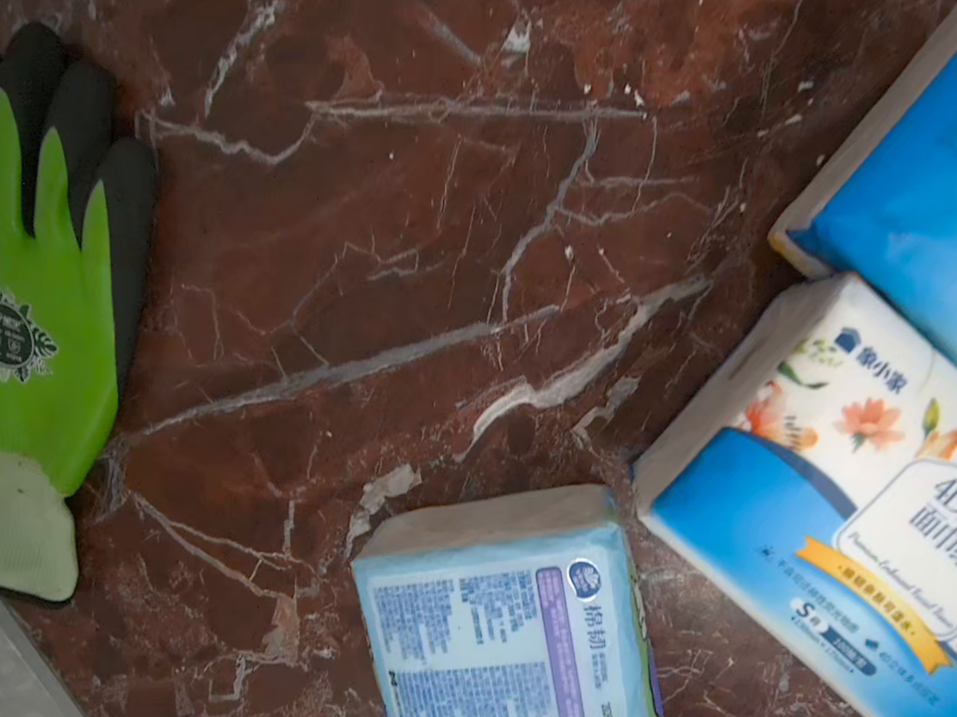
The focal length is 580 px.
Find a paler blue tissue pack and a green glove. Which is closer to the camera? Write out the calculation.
Paler blue tissue pack: pixel (496, 587), depth ≈ 20.3 cm
Green glove: pixel (48, 193), depth ≈ 24.7 cm
Depths: 20.3 < 24.7
Answer: paler blue tissue pack
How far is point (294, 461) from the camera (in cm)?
27.4
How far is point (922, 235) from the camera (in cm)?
15.5
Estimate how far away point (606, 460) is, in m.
0.250
